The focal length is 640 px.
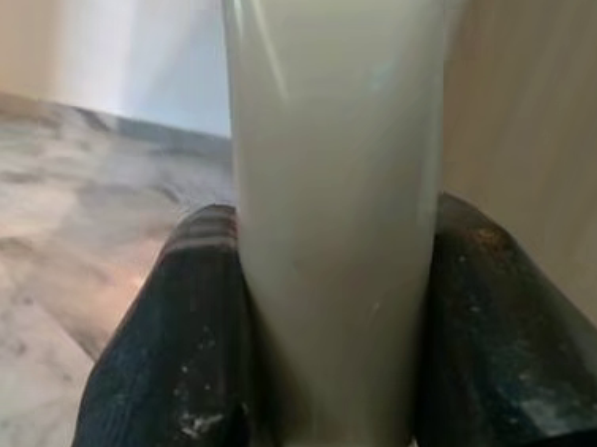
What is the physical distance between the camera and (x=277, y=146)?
0.200 ft

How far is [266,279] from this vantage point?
0.212ft

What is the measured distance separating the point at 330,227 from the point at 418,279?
0.011 m

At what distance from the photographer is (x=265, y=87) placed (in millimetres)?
61

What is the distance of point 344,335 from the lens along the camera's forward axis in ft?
0.213

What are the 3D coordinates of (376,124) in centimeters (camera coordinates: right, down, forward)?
(0.7, -0.9, 6.0)

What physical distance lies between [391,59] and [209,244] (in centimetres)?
2.7

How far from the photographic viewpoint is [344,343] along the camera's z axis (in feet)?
0.214

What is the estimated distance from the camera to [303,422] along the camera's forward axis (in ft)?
0.225

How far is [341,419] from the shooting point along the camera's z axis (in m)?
0.068

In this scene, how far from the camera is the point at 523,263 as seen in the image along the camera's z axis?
6.7 cm

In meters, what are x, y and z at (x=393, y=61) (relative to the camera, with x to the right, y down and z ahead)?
(0.009, -0.015, 0.060)

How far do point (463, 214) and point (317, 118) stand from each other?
0.023 meters

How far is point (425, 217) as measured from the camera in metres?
0.065

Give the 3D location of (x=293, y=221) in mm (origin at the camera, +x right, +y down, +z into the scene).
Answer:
(0, 0, 62)

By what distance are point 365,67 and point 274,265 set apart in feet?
0.068
